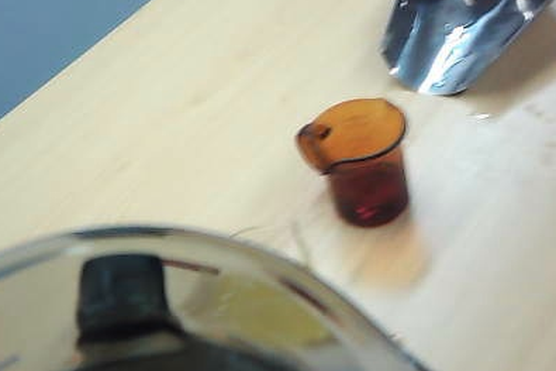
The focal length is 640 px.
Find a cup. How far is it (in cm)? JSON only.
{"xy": [352, 144], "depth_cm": 41.3}
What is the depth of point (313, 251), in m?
0.404
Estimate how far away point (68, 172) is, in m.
0.544
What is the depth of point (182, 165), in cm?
50.6
